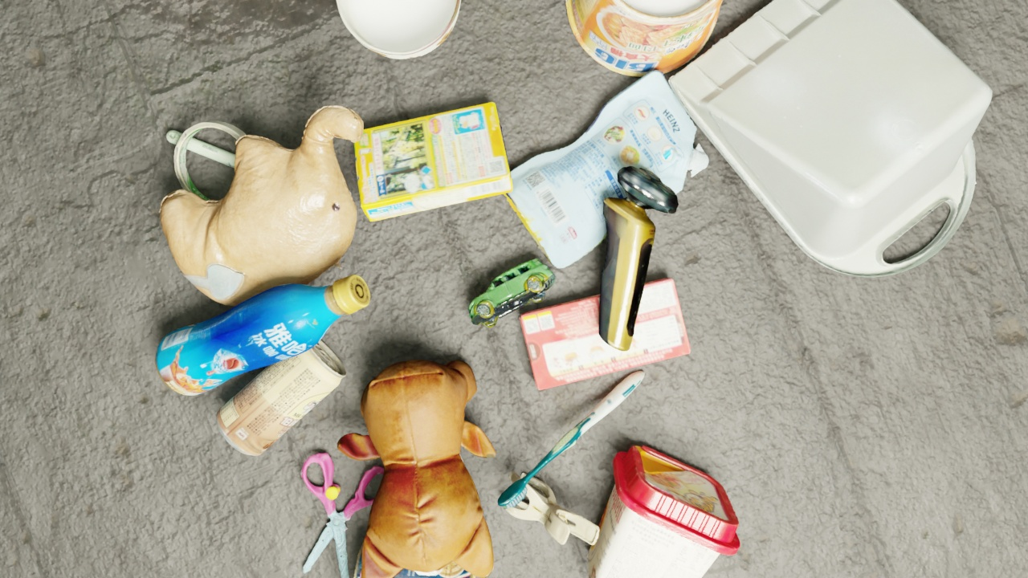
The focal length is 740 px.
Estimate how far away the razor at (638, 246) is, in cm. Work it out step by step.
Edge pixels: (656, 175), (601, 337)
Actual size across the view ≈ 15.6 cm
Size in pixels = √((656 − 601)² + (337 − 175)²) = 171 px
Depth = focal length × actual size / size in pixels = 740 × 15.6 / 171 = 67.5 cm
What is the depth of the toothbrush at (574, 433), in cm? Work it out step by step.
Edge pixels: (501, 507), (641, 370)
Actual size across the view ≈ 18.4 cm
Size in pixels = √((641 − 501)² + (507 − 370)²) = 196 px
Depth = focal length × actual size / size in pixels = 740 × 18.4 / 196 = 69.5 cm
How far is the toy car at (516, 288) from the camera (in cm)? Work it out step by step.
Edge pixels: (469, 315), (552, 270)
Actual size across the view ≈ 9.0 cm
Size in pixels = √((552 − 469)² + (315 − 270)²) = 94 px
Depth = focal length × actual size / size in pixels = 740 × 9.0 / 94 = 70.9 cm
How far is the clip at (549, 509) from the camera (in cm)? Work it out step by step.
Edge pixels: (525, 496), (595, 543)
Actual size across the view ≈ 7.9 cm
Size in pixels = √((595 − 525)² + (543 − 496)²) = 84 px
Depth = focal length × actual size / size in pixels = 740 × 7.9 / 84 = 69.6 cm
